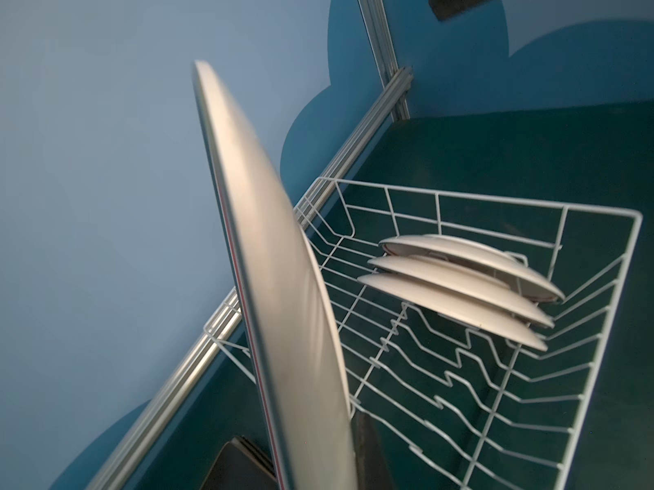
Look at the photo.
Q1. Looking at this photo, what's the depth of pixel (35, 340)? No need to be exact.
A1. 14 in, roughly.

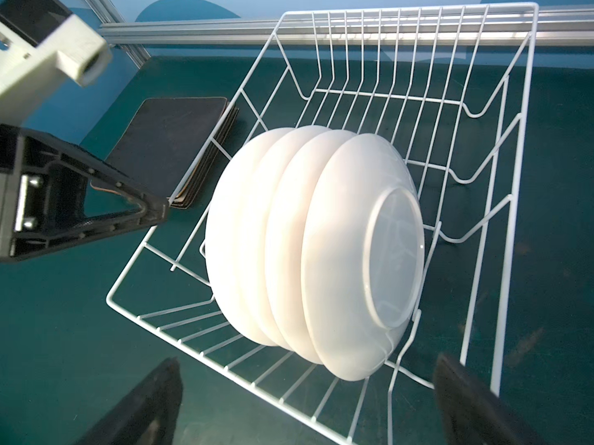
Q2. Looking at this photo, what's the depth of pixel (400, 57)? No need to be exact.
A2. 17 in, roughly.

